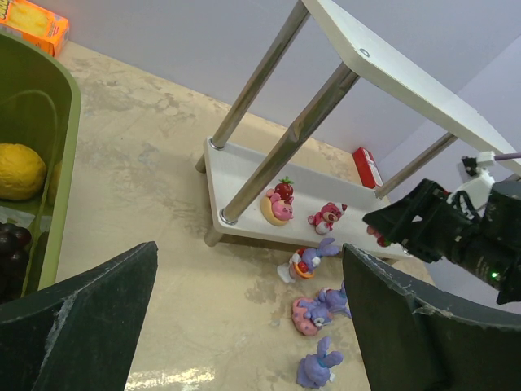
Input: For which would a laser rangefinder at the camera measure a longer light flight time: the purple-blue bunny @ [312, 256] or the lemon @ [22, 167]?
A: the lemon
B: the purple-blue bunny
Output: B
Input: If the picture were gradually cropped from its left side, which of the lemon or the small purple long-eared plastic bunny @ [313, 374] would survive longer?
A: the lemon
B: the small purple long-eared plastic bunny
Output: B
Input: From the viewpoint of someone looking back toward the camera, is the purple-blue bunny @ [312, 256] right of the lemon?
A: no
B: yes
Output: A
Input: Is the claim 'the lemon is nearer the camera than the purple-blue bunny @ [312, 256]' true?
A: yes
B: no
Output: A
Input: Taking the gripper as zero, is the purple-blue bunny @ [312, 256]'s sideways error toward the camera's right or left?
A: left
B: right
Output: B
